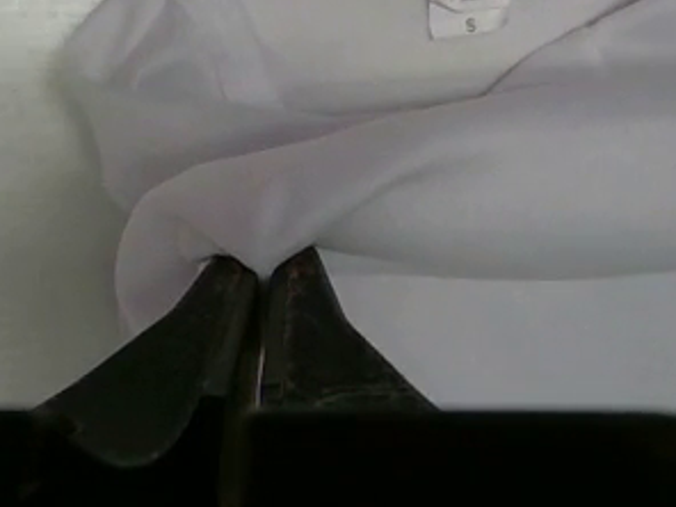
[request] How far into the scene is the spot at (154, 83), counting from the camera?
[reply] 9.2 in
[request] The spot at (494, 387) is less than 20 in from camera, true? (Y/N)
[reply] Y
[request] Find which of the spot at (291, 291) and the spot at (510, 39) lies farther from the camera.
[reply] The spot at (510, 39)
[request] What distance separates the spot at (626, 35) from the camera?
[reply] 10.6 in
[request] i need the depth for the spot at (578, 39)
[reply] 10.4 in
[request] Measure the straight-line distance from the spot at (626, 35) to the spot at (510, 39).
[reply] 1.5 in
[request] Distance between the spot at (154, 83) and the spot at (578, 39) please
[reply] 5.0 in
